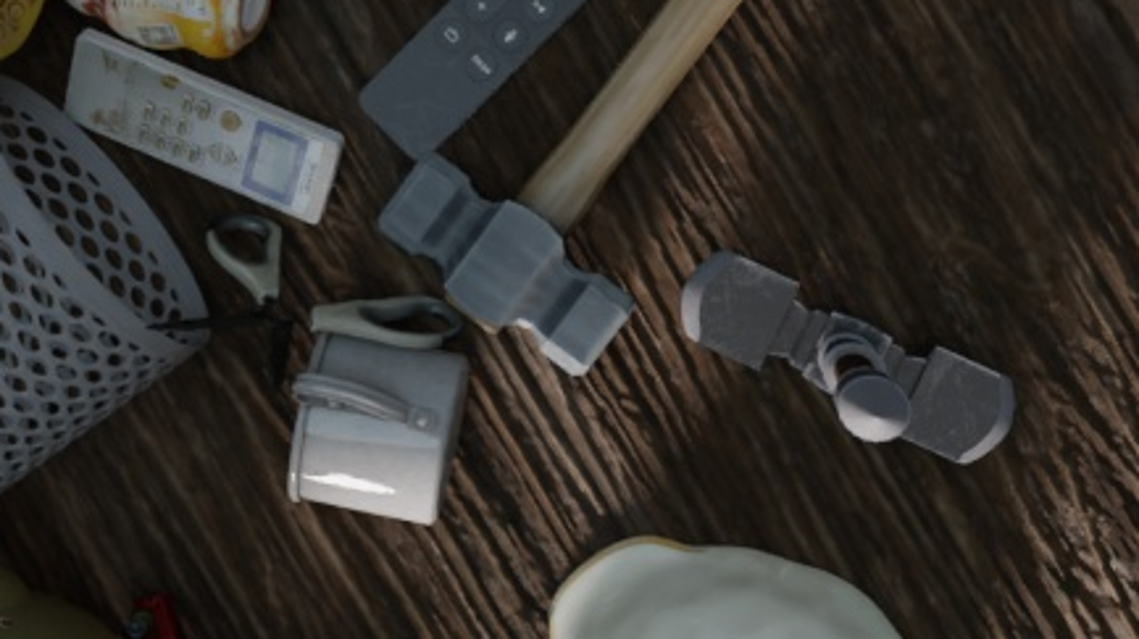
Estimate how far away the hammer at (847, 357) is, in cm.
95.0
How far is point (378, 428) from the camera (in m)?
1.059
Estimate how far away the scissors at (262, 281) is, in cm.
108.6
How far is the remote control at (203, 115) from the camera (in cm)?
113.9
